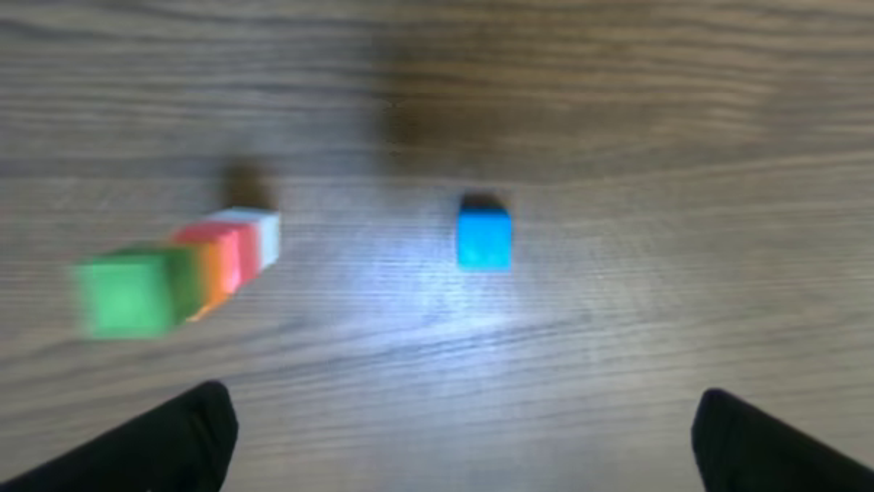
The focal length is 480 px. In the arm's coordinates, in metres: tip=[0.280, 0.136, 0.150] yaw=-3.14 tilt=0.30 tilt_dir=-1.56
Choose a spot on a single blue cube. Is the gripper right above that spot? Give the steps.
Single blue cube: at (482, 235)
Going straight down, the gripper lands at: (466, 274)
Error right in the picture: about 0.007 m
Error up in the picture: about 0.019 m
Picture right, in the arm's axes = (cos(yaw), sin(yaw)) = (cos(-3.14), sin(-3.14)) = (-1.000, -0.002)
Picture up, in the arm's axes = (-sin(yaw), cos(yaw)) = (0.002, -1.000)
Move = error right * picture right + error up * picture up = 0.007 * (-1.000, -0.002) + 0.019 * (0.002, -1.000) = (-0.007, -0.019) m
Goal = tip + move = (0.280, 0.136) + (-0.007, -0.019) = (0.273, 0.117) m
Distance to move = sqrt((-0.007)^2 + (-0.019)^2) = 0.02025 m
Lined up (within 0.02 m)? 0.02025 >= 0.02, so no
